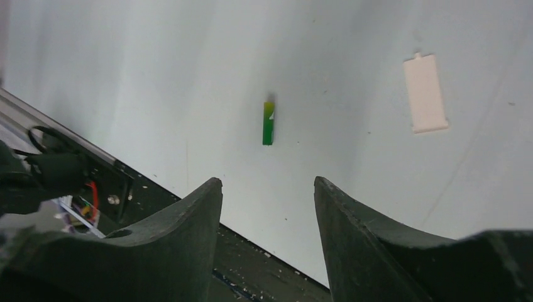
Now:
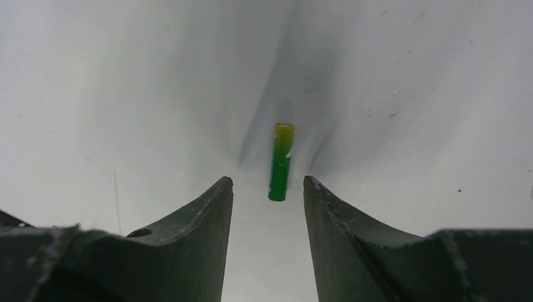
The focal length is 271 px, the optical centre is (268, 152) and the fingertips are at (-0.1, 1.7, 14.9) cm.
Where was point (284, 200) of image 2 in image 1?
[271, 146]
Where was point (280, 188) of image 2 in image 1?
[267, 136]
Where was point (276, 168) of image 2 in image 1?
[265, 126]
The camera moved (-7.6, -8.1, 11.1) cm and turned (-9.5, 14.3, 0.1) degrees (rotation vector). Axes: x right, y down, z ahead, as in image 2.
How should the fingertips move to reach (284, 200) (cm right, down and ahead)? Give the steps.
In image 1: (271, 146)
Lens distortion: small
Without the rotation = (271, 146) rotated by (9.5, -14.3, -0.1) degrees = (201, 99)
Disparity in y = 99 − 200 = -101 px
Pixels from centre = 99 − 152 = -53 px
Depth = (focal length × move down − pixels from centre × move ahead) / disparity = (271 × (-8.1) − (-53) × 11.1) / (-101) = (-2195.1 − (-588.3)) / (-101) = -1606.8 / (-101) = 15.9 cm
Right of the camera = (x − centre x) × depth / focal length = (284 − 268) × 15.9 / 271 = 0.9 cm
Down from the camera = (y − centre y) × depth / focal length = (200 − 152) × 15.9 / 271 = 2.8 cm
Offset = (right, down, depth) − fingertips = (0.9, 2.8, 15.9) − (-0.1, 1.7, 14.9) = (1.0, 1.1, 1.0) cm
Between the fingers? maybe
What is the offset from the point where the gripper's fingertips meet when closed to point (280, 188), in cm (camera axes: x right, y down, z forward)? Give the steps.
In image 1: (267, 136)
Lens distortion: small
Without the rotation = (267, 136) rotated by (9.5, -14.3, -0.1) degrees = (197, 89)
Disparity in y = 89 − 188 = -99 px
Pixels from centre = 89 − 152 = -63 px
Depth = (focal length × move down − pixels from centre × move ahead) / disparity = (271 × (-8.1) − (-63) × 11.1) / (-99) = (-2195.1 − (-699.3)) / (-99) = -1495.8 / (-99) = 15.1 cm
Right of the camera = (x − centre x) × depth / focal length = (280 − 268) × 15.1 / 271 = 0.7 cm
Down from the camera = (y − centre y) × depth / focal length = (188 − 152) × 15.1 / 271 = 2.0 cm
Offset = (right, down, depth) − fingertips = (0.7, 2.0, 15.1) − (-0.1, 1.7, 14.9) = (0.8, 0.3, 0.2) cm
Between the fingers? yes
